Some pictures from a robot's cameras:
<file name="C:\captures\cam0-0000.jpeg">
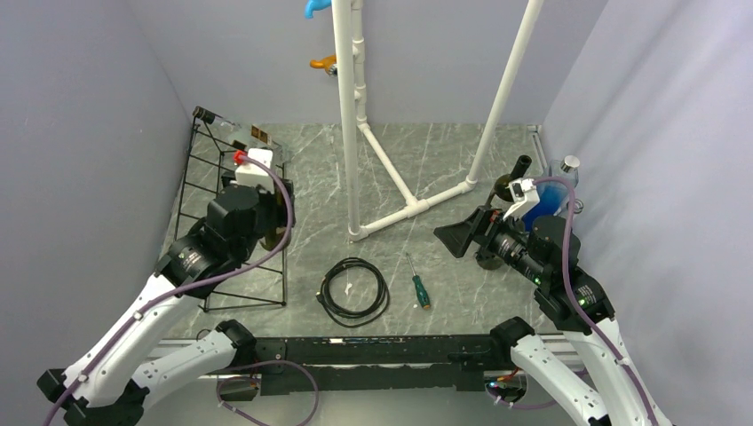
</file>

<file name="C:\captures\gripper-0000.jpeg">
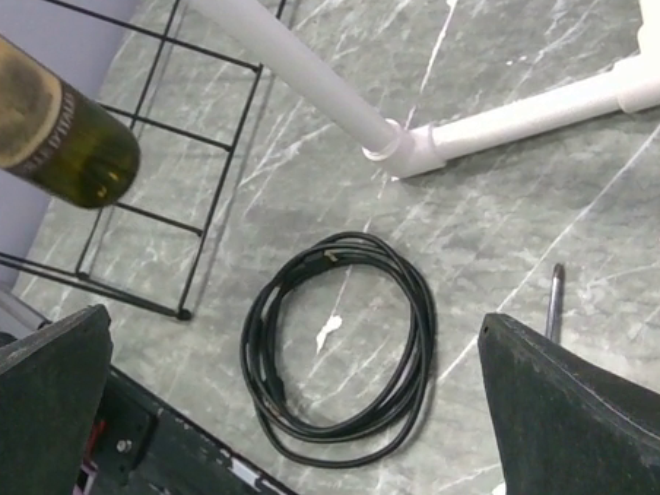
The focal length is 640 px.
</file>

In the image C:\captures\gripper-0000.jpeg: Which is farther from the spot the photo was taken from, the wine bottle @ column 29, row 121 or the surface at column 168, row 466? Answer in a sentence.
I'd go with the surface at column 168, row 466.
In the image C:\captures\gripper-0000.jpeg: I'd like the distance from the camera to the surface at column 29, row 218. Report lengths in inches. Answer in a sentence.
That's 32.6 in.
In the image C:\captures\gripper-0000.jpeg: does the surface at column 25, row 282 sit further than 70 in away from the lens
No
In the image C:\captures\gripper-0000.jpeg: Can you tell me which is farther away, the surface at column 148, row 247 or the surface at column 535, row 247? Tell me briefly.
Looks like the surface at column 148, row 247.
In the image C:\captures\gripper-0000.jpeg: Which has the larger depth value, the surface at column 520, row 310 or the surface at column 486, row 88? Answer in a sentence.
The surface at column 486, row 88, it's more distant.
